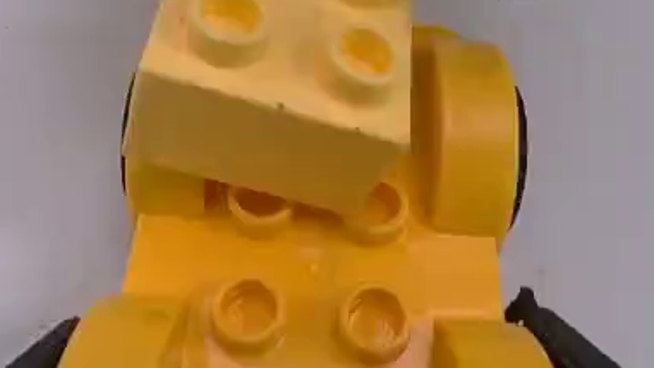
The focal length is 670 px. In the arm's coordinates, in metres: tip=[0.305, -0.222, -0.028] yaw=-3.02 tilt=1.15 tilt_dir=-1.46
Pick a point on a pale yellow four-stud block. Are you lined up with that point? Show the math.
Pale yellow four-stud block: at (282, 40)
Going straight down, the gripper lands at: (304, 350)
Gap right in the picture ≈ -0.003 m
Gap up in the picture ≈ 0.025 m
Picture right, in the arm's axes = (cos(yaw), sin(yaw)) = (cos(-3.02), sin(-3.02)) = (-0.993, -0.121)
Picture up, in the arm's axes = (-sin(yaw), cos(yaw)) = (0.121, -0.993)
Move = gap right * picture right + gap up * picture up = -0.003 * (-0.993, -0.121) + 0.025 * (0.121, -0.993) = (0.006, -0.024) m
New position = tip + move = (0.305, -0.222) + (0.006, -0.024) = (0.311, -0.246) m
Distance to move = sqrt(0.006^2 + (-0.024)^2) = 0.025 m
Lined up (within 0.02 m)? 0.025 >= 0.02, so no
